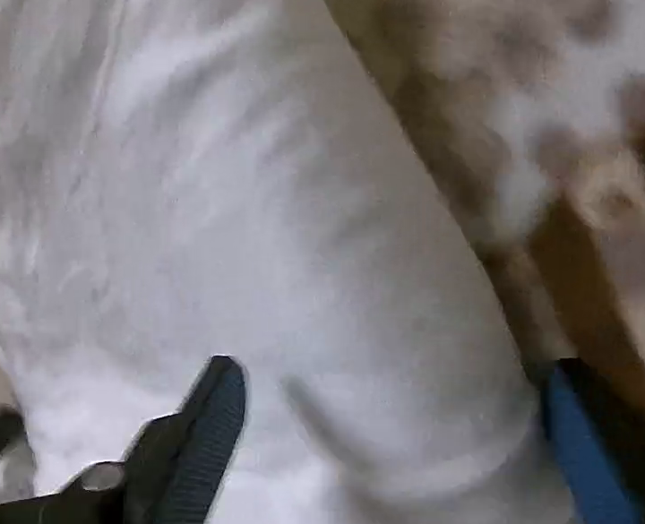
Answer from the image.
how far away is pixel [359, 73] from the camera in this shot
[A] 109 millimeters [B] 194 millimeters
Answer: [A]
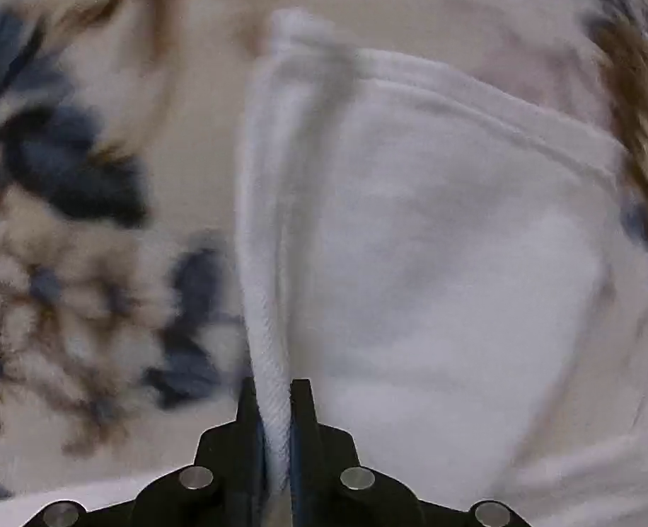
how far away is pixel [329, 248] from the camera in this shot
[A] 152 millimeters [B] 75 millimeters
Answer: [A]
